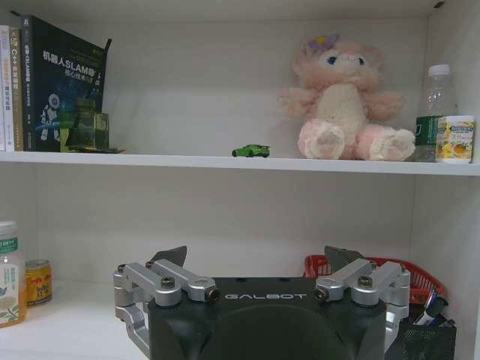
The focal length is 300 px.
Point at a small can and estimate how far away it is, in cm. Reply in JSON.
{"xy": [37, 269], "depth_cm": 65.2}
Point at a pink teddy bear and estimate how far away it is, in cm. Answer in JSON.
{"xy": [337, 100], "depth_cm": 57.5}
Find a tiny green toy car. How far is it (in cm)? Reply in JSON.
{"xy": [252, 150], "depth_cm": 53.8}
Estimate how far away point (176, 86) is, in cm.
72.3
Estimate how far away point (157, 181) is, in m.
0.75
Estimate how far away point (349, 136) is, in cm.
55.9
